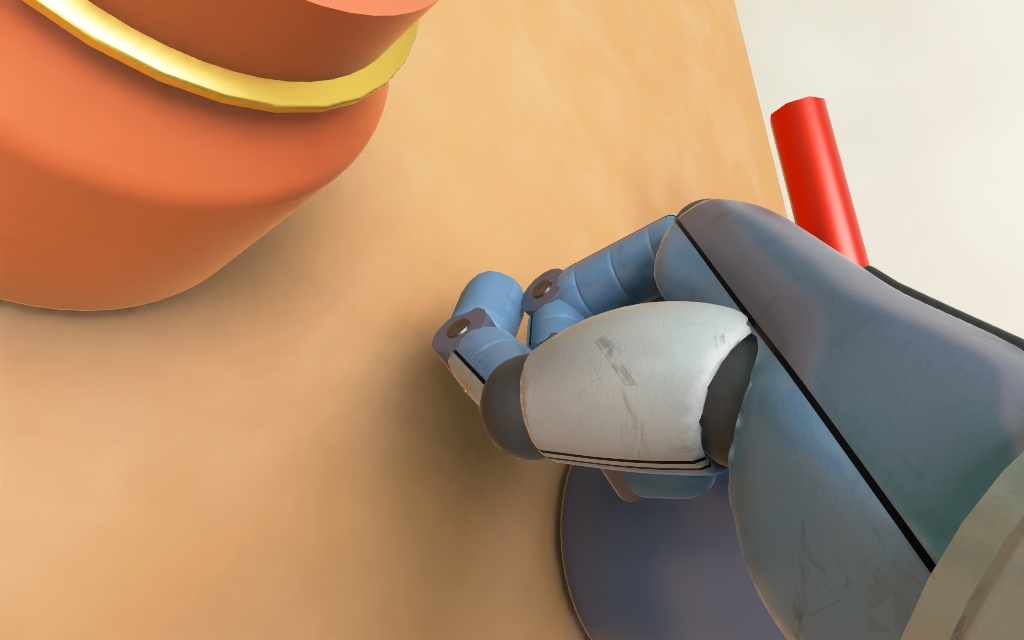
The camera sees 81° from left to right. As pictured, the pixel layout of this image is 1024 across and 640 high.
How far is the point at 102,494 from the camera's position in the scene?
0.108 meters

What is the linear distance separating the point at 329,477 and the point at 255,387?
27mm

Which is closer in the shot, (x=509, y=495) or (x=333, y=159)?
(x=333, y=159)

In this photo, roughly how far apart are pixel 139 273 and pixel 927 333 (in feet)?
0.355

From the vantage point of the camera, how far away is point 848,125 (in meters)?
0.835

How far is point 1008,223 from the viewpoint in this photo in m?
0.708

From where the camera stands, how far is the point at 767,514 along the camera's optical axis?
0.218 ft

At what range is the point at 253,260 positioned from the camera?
0.139 m

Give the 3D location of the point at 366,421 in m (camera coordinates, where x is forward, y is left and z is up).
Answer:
(0.150, 0.036, -0.025)

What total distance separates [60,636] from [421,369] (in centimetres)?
9.2

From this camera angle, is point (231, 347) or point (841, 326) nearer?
point (841, 326)

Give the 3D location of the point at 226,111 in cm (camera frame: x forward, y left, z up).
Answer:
(6.9, 3.3, 2.4)

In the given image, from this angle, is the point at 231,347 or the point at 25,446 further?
the point at 231,347

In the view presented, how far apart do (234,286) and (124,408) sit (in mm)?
34

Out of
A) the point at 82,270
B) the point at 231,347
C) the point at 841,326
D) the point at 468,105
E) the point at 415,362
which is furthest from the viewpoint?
the point at 468,105

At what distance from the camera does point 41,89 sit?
6.0 centimetres

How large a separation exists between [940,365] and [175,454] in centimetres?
12.5

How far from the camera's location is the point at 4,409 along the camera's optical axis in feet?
0.333

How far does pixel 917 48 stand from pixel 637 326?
0.934 metres

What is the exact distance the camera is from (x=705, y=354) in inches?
3.07

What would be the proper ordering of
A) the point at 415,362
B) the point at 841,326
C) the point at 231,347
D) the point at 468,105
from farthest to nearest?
the point at 468,105, the point at 415,362, the point at 231,347, the point at 841,326

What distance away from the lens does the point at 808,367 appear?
0.068m

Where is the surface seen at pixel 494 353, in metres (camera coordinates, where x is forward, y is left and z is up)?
(0.113, 0.003, -0.006)
